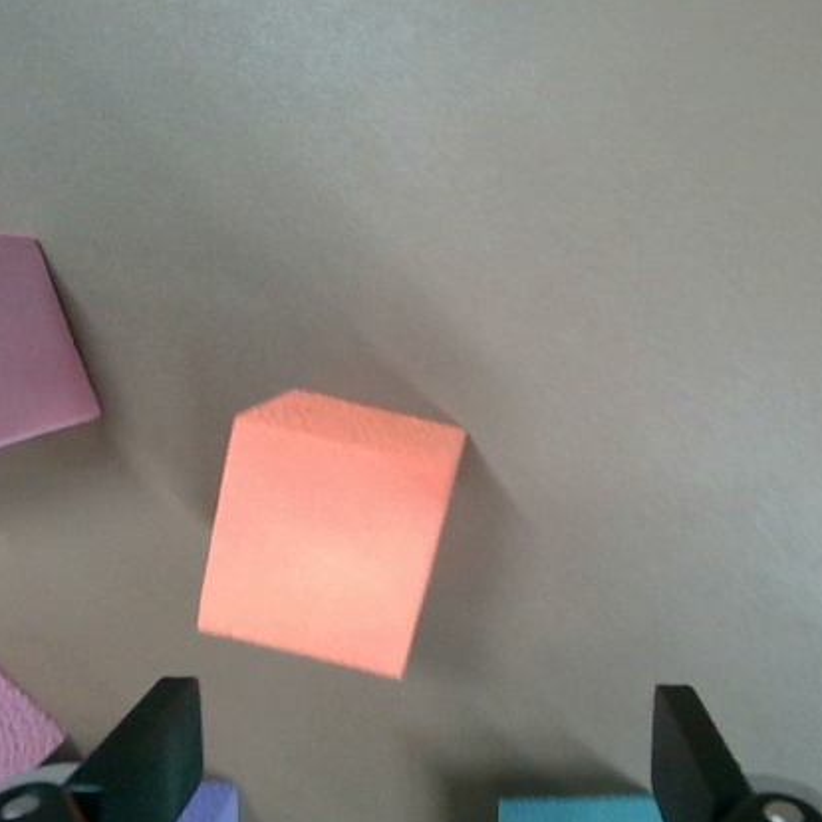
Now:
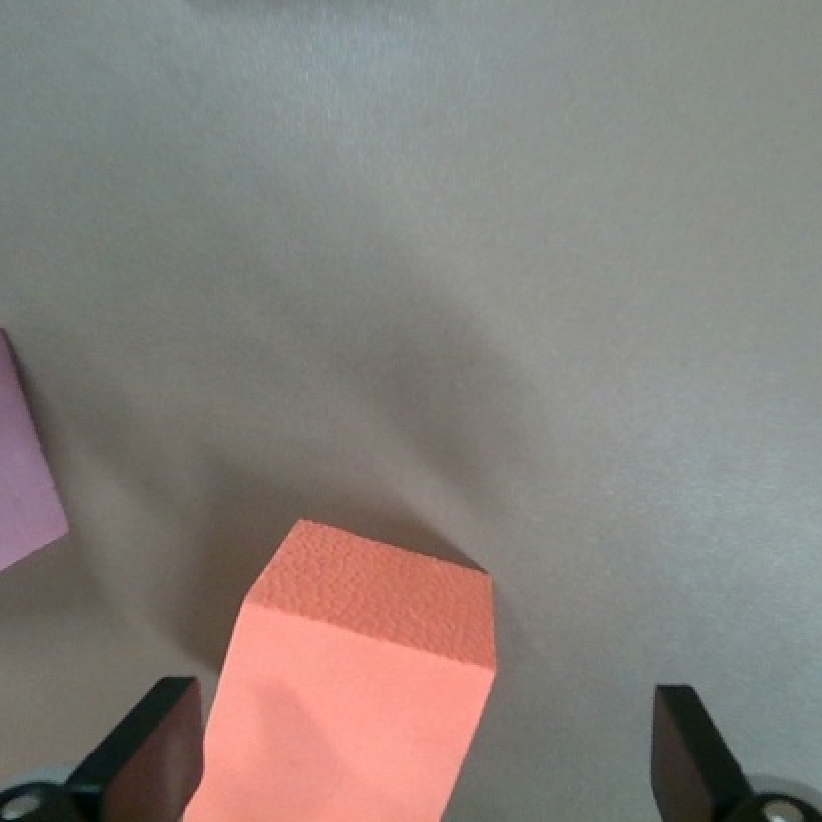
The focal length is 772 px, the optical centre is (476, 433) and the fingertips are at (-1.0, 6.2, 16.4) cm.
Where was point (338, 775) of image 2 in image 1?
[325, 572]
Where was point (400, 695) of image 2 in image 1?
[372, 494]
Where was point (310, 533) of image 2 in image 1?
[303, 395]
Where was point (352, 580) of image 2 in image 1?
[334, 418]
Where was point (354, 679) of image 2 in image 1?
[332, 480]
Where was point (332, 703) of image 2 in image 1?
[315, 504]
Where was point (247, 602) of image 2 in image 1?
[238, 419]
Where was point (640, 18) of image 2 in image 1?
out of view
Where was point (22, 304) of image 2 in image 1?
[54, 222]
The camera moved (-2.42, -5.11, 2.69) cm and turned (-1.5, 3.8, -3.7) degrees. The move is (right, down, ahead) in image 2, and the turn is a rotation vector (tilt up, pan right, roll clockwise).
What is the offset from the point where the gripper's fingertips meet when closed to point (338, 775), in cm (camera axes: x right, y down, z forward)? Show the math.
Same point in image 1: (325, 572)
Lens distortion: small
Without the rotation = (325, 572) rotated by (1.5, -3.8, 3.7) degrees = (264, 541)
Shift in y = 541 - 775 = -234 px
Pixels from centre = 541 - 433 = 108 px
Depth = (focal length * move down - pixels from centre * move ahead) / shift = (772 * (-5.11) - 108 * 2.69) / (-234) = (-3944.92 - 290.52) / (-234) = -4235.44 / (-234) = 18.1 cm
Right of the camera = (x - centre x) * depth / focal length = (338 - 476) * 18.1 / 772 = -3.2 cm
Down from the camera = (y - centre y) * depth / focal length = (775 - 433) * 18.1 / 772 = 8.0 cm
Offset = (right, down, depth) - fingertips = (-3.2, 8.0, 18.1) - (-1.0, 6.2, 16.4) = (-2.2, 1.8, 1.7) cm
Between the fingers? no
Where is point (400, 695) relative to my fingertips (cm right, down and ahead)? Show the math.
Same point in image 1: (372, 494)
Lens distortion: small
Without the rotation = (372, 494) rotated by (1.5, -3.8, 3.7) degrees = (316, 466)
Shift in y = 466 - 695 = -229 px
Pixels from centre = 466 - 433 = 33 px
Depth = (focal length * move down - pixels from centre * move ahead) / shift = (772 * (-5.11) - 33 * 2.69) / (-229) = (-3944.92 - 88.77) / (-229) = -4033.69 / (-229) = 17.6 cm
Right of the camera = (x - centre x) * depth / focal length = (400 - 476) * 17.6 / 772 = -1.7 cm
Down from the camera = (y - centre y) * depth / focal length = (695 - 433) * 17.6 / 772 = 6.0 cm
Offset = (right, down, depth) - fingertips = (-1.7, 6.0, 17.6) - (-1.0, 6.2, 16.4) = (-0.7, -0.2, 1.2) cm
Between the fingers? maybe
